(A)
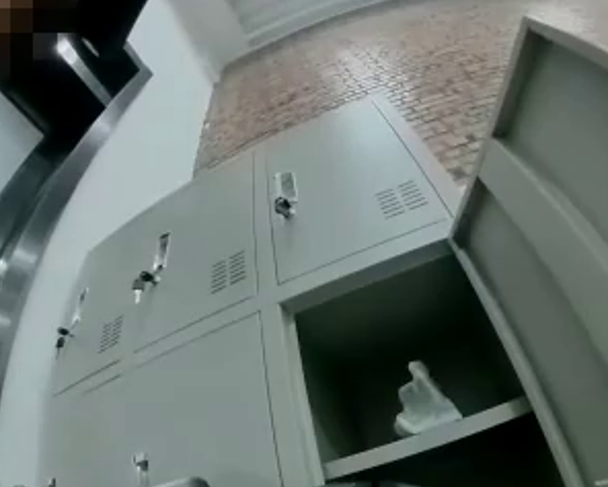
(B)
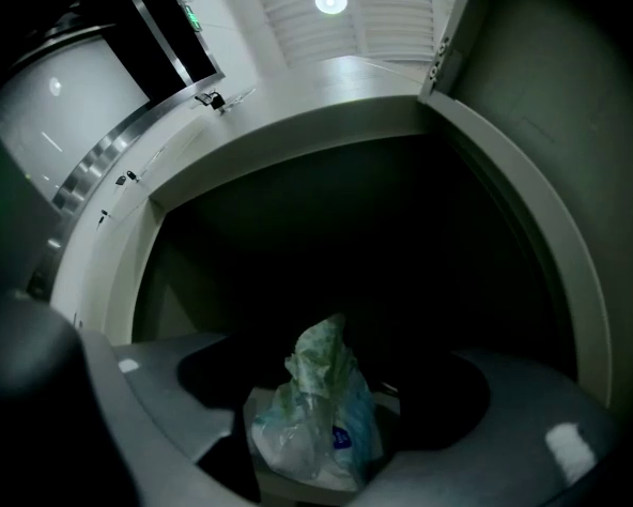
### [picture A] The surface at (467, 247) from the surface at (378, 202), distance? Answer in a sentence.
I'd say 157 mm.

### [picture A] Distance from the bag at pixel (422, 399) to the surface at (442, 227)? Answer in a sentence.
I get 220 mm.

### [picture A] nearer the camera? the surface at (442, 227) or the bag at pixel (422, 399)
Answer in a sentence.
The bag at pixel (422, 399) is closest.

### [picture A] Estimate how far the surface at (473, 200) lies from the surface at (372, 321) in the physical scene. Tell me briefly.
Straight line: 233 mm.

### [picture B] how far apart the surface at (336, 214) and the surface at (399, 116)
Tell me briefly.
Straight line: 93 mm.

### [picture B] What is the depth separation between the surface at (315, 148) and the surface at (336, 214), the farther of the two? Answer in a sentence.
My estimate is 58 mm.

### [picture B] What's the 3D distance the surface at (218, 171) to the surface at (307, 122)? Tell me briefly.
approx 70 mm

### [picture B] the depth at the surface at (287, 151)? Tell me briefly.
90 mm or so.

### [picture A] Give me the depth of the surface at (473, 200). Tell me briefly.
About 310 mm.

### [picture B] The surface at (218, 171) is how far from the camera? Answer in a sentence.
It's about 99 mm away.

